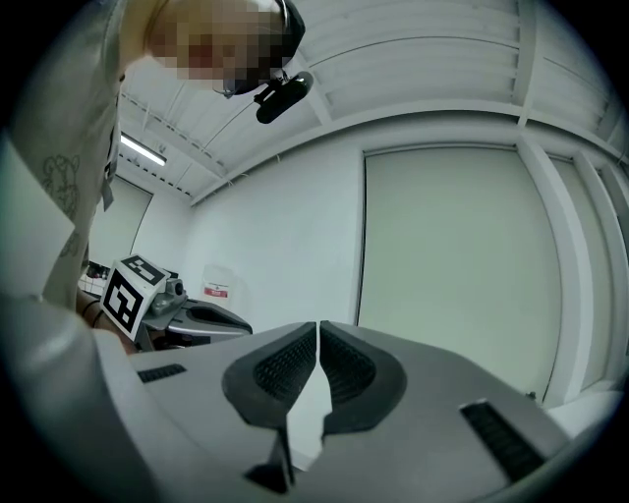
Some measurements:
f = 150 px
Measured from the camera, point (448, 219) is 29.3 inches away.
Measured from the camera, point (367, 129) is 41.3 inches away.
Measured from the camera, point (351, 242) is 34.6 inches away.
